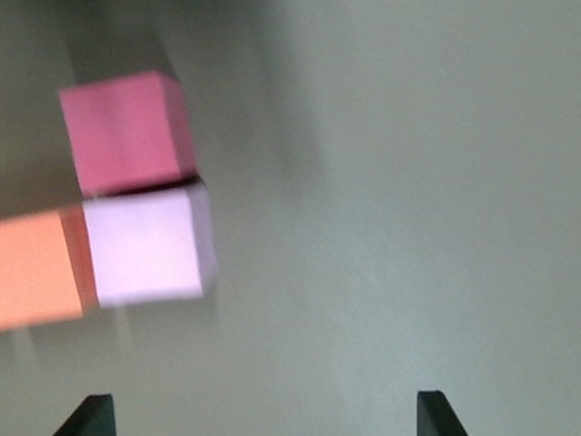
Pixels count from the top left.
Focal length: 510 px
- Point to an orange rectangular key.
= Not found
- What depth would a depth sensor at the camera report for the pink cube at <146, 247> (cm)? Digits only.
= 30.6
